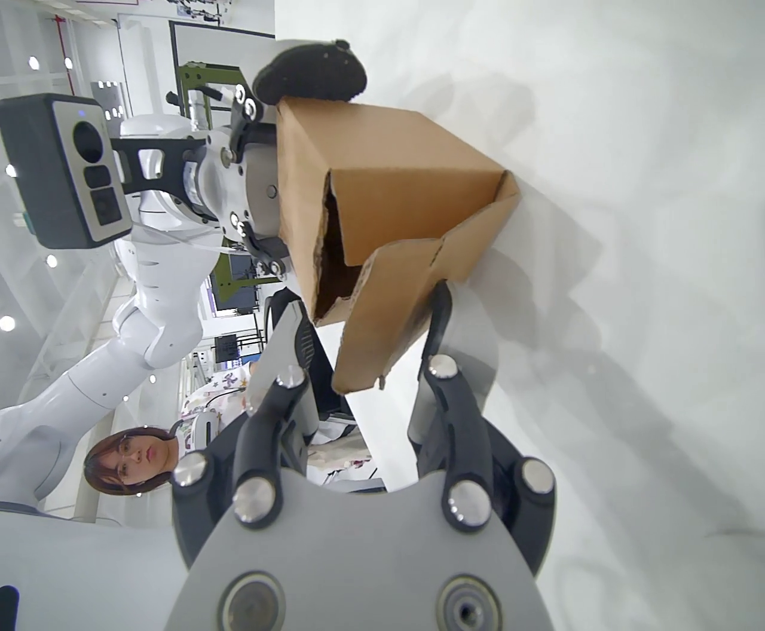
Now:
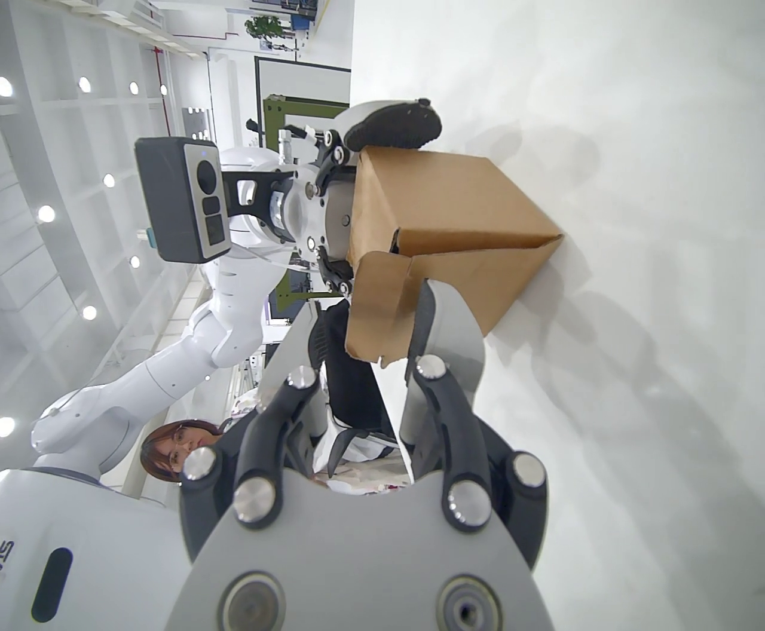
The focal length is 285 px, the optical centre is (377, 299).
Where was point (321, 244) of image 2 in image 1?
[245, 219]
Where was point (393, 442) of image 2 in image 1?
[353, 419]
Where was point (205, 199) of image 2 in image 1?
[88, 169]
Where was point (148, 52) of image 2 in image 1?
[48, 22]
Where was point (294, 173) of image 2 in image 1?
[207, 139]
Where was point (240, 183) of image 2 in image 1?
[143, 153]
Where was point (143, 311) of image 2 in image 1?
[68, 316]
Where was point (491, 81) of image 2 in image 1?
[420, 31]
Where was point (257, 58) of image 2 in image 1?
[172, 23]
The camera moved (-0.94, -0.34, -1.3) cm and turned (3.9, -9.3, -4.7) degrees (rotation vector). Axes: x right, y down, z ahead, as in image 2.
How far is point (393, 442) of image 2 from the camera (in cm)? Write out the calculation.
Match in image 1: (353, 419)
Lens distortion: small
Without the rotation = (353, 419) rotated by (-3.9, 9.3, 4.7) degrees = (388, 442)
Parallax in x = 388 - 393 = -5 px, too small to triangulate
Estimated depth ≈ 85.6 cm
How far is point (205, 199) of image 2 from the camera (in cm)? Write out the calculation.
Match in image 1: (88, 169)
Lens distortion: too large to triangulate
Estimated depth ≈ 14.8 cm
